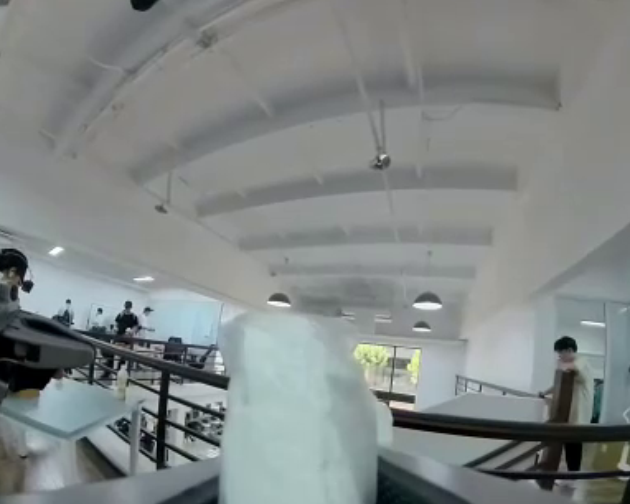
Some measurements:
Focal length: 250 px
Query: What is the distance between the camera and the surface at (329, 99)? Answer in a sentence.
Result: The distance between the lens and the surface at (329, 99) is 100.1 in.
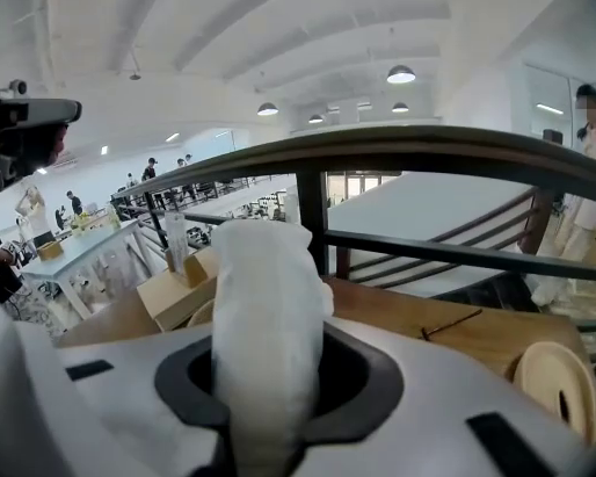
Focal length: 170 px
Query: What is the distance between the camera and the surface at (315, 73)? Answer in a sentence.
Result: The distance between the lens and the surface at (315, 73) is 148.2 in.
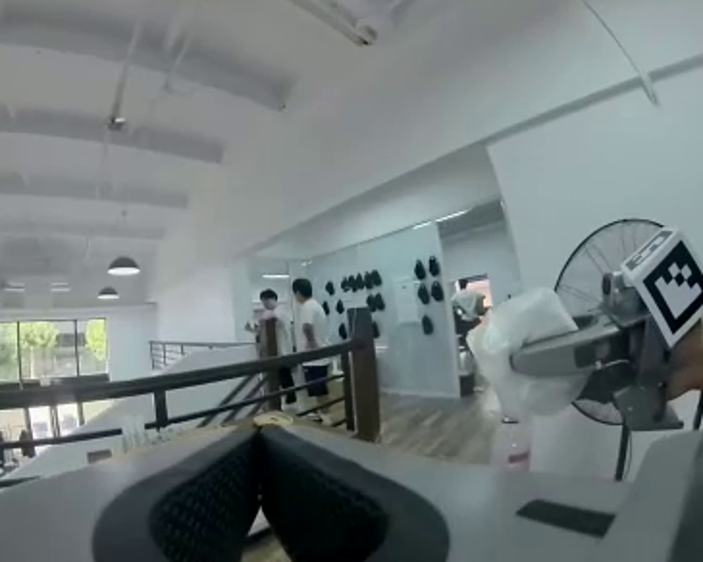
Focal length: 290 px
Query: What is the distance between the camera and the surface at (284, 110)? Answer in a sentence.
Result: The distance between the lens and the surface at (284, 110) is 113.8 in.
